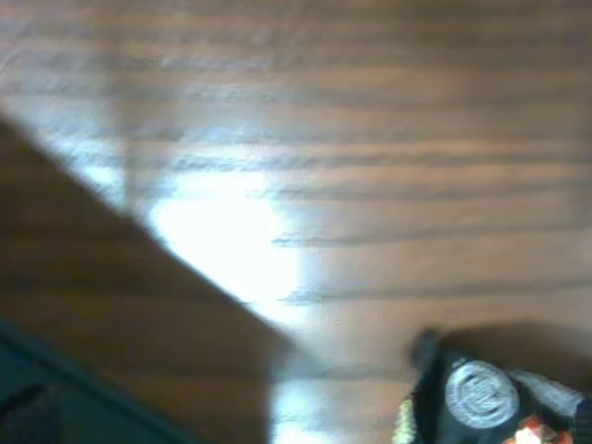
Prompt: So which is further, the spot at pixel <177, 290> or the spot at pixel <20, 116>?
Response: The spot at pixel <177, 290>.

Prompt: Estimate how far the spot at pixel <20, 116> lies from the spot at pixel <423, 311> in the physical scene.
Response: 10.2 cm.

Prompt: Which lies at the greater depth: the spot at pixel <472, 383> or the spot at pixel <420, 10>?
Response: The spot at pixel <472, 383>.

